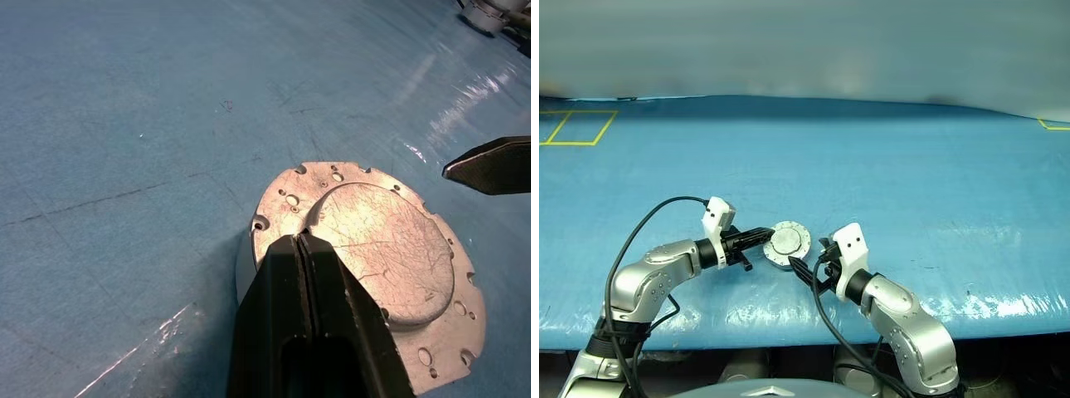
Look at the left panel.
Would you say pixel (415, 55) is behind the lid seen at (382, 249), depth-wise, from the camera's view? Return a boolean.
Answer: True
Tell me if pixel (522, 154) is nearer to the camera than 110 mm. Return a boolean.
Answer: False
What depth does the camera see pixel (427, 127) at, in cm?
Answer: 29.8 cm
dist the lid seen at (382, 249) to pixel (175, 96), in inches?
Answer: 6.1 in
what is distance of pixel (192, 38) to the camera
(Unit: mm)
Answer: 248 mm
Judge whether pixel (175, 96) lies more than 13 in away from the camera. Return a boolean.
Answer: False
